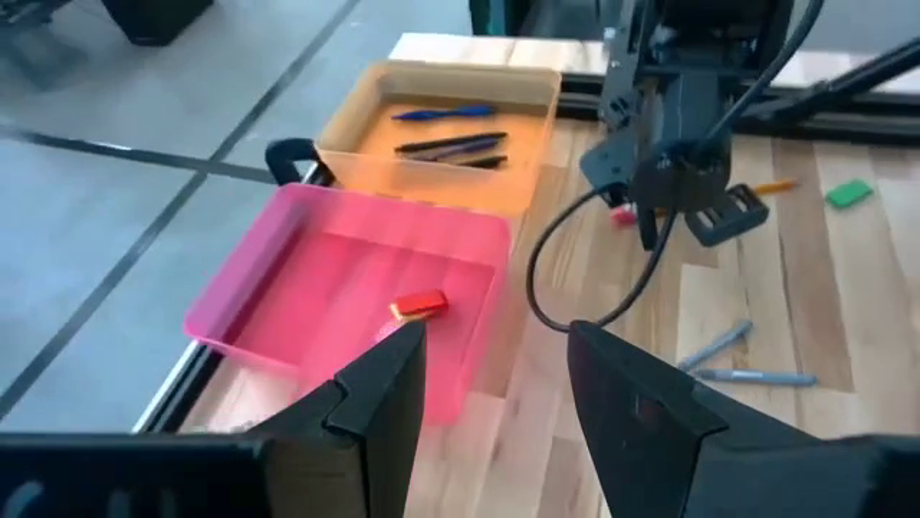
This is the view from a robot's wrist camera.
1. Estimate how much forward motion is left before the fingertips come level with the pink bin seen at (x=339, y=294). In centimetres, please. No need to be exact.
34 cm
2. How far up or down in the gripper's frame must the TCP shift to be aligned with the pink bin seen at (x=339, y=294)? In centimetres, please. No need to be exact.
14 cm down
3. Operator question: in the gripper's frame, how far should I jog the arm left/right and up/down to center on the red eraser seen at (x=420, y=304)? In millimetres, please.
51 mm left, 129 mm down
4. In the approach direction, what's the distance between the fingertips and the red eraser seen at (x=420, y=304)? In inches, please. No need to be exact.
12 in
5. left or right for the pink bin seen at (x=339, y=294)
left
